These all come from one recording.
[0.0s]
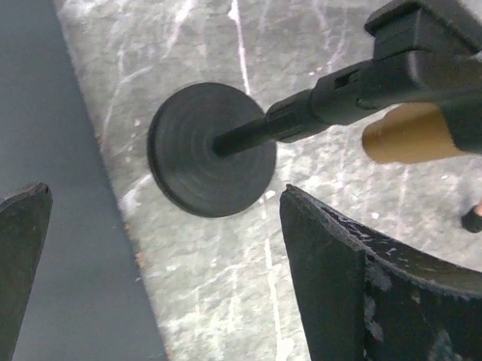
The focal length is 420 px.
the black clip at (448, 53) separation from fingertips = 10.5 cm
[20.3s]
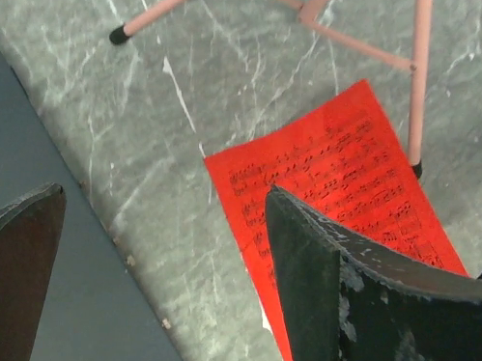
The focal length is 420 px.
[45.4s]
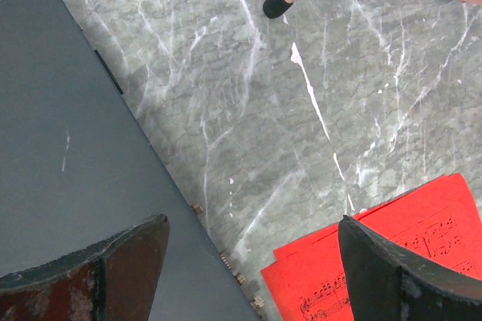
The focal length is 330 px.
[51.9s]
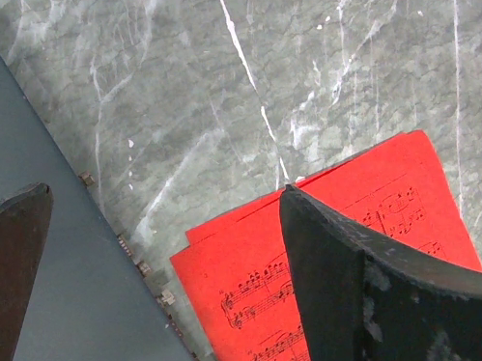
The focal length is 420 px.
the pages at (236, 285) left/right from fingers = 4.5 cm right
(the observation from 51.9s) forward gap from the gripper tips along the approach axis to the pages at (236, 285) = 2.7 cm
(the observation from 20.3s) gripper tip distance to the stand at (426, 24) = 33.6 cm
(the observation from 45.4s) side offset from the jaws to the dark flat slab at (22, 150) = 16.5 cm left
